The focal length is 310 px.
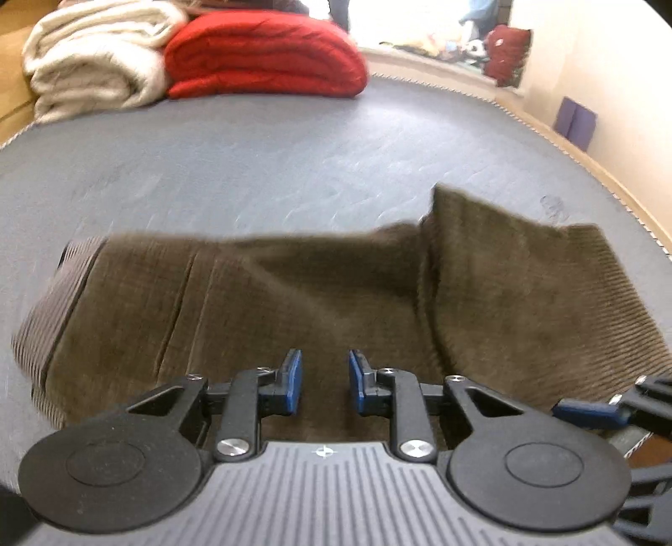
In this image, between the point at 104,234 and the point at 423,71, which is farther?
the point at 423,71

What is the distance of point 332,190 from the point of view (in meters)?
0.388

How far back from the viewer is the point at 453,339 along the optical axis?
22.0 cm

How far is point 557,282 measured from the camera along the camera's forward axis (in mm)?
245

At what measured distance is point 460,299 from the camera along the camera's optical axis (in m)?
0.233

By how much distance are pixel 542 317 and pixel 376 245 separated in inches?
6.50

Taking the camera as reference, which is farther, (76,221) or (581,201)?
(581,201)

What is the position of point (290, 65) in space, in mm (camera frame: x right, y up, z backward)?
(-97, 574, -686)

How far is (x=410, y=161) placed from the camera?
1.637 ft

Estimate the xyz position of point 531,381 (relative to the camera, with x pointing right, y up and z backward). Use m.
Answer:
(0.162, -0.080, -0.198)

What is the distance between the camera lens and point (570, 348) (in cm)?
21.0

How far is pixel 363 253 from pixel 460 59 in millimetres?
1664

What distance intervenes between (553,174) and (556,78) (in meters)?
1.133

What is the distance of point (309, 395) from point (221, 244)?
12.8 cm

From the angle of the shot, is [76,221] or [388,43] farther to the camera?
[388,43]

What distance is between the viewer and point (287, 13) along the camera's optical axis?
0.625 metres

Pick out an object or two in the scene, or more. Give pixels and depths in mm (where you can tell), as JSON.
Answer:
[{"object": "folded cream blanket", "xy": [93, 63]}, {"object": "grey mattress", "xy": [252, 168], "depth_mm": 412}]

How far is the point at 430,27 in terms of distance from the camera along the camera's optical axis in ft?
3.736
